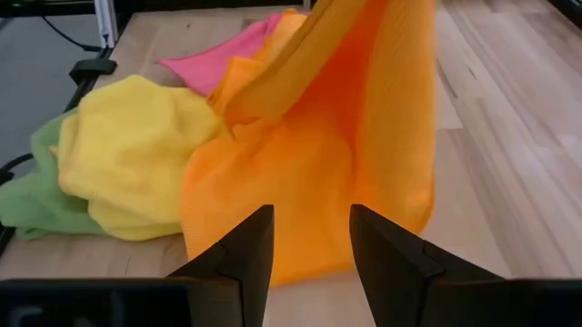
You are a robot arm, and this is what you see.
fingertip distance (the cloth at <142, 123>): 235 millimetres
side offset the towel at <39, 210>: left by 221 millimetres
